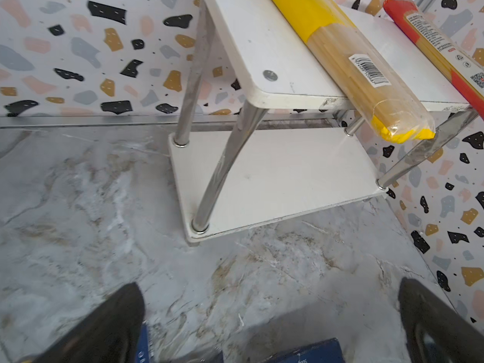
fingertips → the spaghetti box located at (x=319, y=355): 0.347 m.
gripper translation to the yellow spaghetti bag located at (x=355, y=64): Right: 0.072 m, up: 0.047 m, forward: 0.169 m.
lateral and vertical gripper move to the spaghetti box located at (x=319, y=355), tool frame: Right: 0.065 m, down: 0.313 m.
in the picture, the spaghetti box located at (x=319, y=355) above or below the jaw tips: Below.
